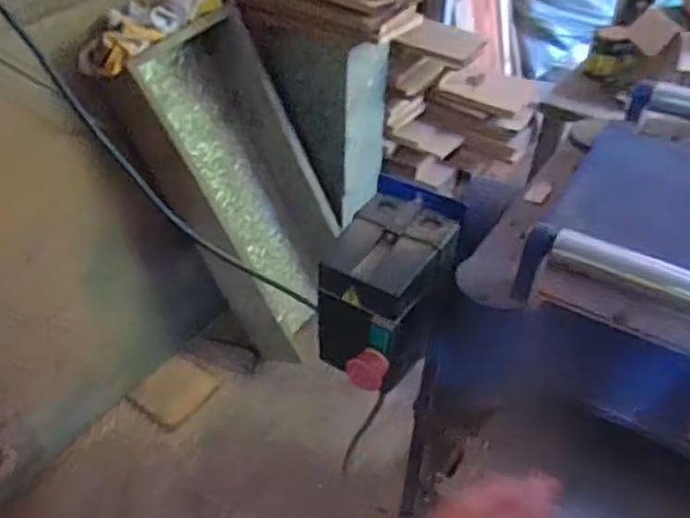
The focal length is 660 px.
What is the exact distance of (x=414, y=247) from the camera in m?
0.65

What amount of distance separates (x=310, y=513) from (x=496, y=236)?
0.95 metres

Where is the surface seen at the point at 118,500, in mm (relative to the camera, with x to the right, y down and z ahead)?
(-523, 554, 1478)

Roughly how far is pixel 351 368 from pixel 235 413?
3.489 feet

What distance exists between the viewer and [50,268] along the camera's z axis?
147.5cm

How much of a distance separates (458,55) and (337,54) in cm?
27.8

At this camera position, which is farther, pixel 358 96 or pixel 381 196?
pixel 358 96

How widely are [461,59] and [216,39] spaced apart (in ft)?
1.85

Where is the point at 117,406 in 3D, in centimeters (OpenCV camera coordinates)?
(-56.6, 36.6, 159.6)

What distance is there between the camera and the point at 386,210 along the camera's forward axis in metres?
0.68

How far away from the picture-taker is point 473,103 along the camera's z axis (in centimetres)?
184.9

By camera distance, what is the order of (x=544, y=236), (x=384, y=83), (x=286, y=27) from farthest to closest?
(x=384, y=83)
(x=286, y=27)
(x=544, y=236)

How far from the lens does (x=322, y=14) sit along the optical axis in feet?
4.82

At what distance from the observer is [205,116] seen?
1569mm

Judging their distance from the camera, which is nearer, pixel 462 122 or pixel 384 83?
pixel 384 83

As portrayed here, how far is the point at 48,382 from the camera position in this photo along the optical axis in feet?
4.81

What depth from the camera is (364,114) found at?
5.470 feet

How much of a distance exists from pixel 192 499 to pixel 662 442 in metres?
1.13

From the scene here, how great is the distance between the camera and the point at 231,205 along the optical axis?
1664 millimetres

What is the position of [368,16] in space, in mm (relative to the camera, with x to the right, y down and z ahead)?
(44, -509, 1413)

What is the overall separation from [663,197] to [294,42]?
39.97 inches

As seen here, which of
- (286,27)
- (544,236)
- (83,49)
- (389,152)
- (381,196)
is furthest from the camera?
(389,152)
